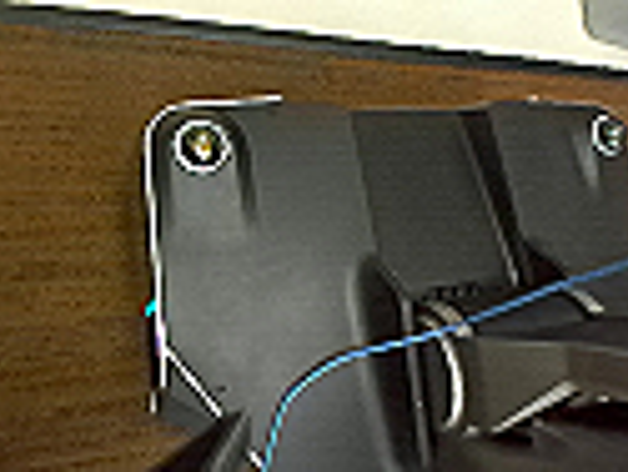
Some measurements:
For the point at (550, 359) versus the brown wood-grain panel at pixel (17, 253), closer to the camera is the point at (550, 359).
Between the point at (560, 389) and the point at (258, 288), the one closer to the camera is the point at (560, 389).
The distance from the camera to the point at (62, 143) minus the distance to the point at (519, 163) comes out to 9.3 cm.
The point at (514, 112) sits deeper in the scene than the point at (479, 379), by 22.3 cm.
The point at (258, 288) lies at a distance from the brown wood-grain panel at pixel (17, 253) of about 41.6 cm.
